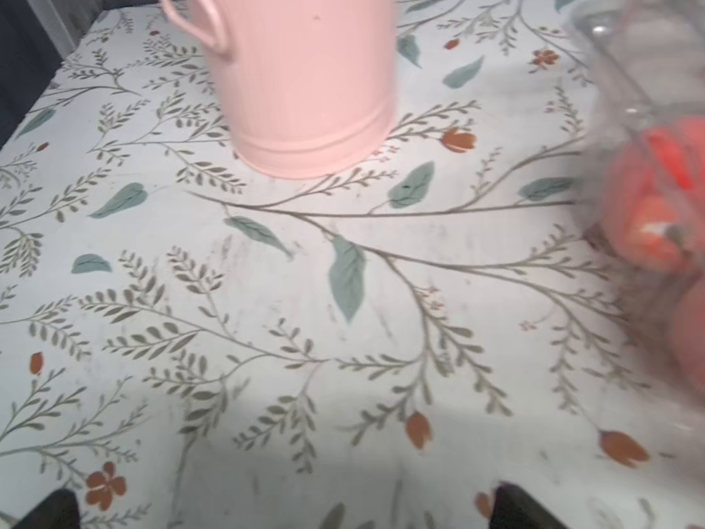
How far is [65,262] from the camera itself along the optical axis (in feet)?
0.619

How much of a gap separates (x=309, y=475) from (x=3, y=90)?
388mm

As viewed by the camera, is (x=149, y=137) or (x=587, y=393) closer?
(x=587, y=393)

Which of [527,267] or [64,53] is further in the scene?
[64,53]

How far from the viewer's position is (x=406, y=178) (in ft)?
0.667

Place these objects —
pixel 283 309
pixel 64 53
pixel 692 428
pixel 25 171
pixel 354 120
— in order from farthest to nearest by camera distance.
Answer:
pixel 64 53 → pixel 25 171 → pixel 354 120 → pixel 283 309 → pixel 692 428

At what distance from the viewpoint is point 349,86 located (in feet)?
0.592

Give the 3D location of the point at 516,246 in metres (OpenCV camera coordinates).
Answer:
(0.062, -0.007, 0.178)

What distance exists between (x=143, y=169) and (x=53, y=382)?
11.6 centimetres

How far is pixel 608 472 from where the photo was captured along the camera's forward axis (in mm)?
134

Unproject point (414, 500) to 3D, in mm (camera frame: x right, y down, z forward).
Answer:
(17, 66, 131)

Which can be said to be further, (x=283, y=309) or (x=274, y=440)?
(x=283, y=309)

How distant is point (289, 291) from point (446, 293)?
61mm

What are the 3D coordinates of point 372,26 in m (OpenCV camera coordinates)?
(0.006, -0.088, 0.170)

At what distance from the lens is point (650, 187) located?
14.1 centimetres

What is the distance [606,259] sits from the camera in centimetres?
17.3

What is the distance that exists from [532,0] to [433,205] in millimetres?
164

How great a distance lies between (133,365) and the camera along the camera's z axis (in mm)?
158

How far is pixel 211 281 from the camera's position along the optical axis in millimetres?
178

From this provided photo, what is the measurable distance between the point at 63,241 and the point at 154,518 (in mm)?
140

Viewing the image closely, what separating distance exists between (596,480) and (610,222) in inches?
2.99

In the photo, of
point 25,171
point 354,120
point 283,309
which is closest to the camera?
point 283,309

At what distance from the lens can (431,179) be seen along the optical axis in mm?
201
